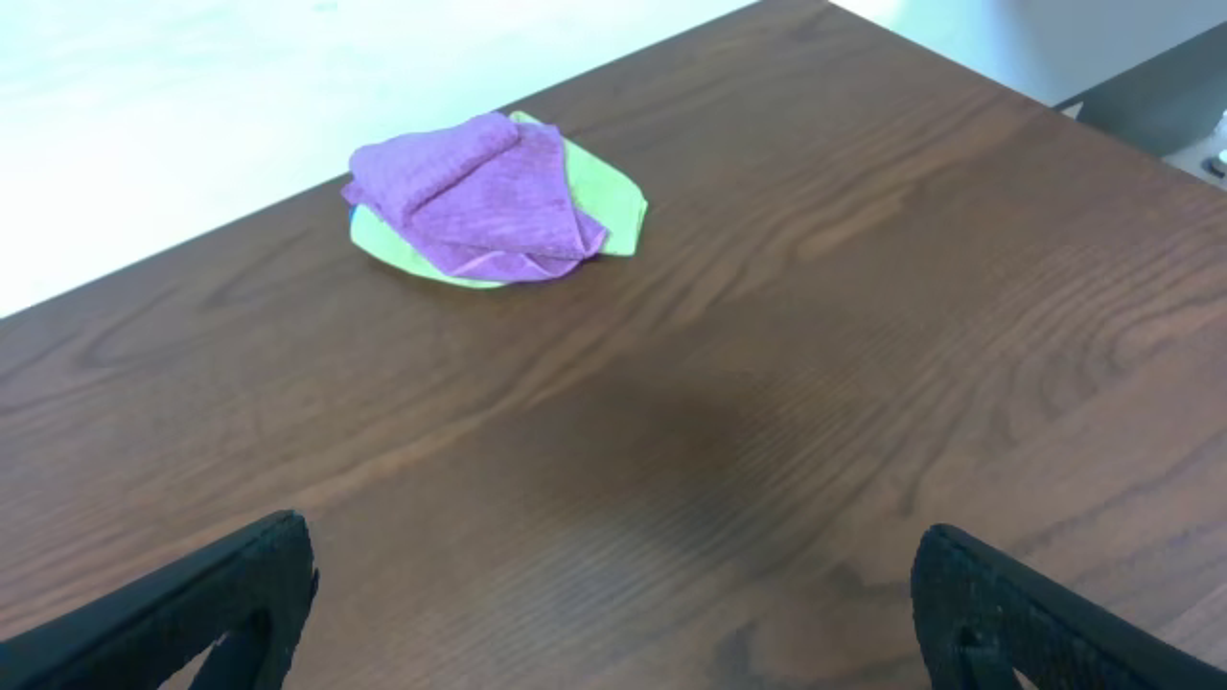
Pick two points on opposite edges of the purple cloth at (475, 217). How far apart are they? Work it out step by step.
Real size ~ 12.2 cm
Edges: (453, 128), (491, 279)
Size in pixels = sqrt((491 - 453)**2 + (279 - 128)**2) = 156 px
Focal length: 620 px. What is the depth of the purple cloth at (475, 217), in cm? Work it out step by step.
Depth = focal length * real size / size in pixels = 620 * 12.2 / 156 = 48.5 cm
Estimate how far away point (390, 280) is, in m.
0.502
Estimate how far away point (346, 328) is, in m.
0.477
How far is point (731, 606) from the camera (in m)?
0.317
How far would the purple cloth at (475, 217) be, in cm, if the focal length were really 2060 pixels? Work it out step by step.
Depth = focal length * real size / size in pixels = 2060 * 12.2 / 156 = 161.1 cm
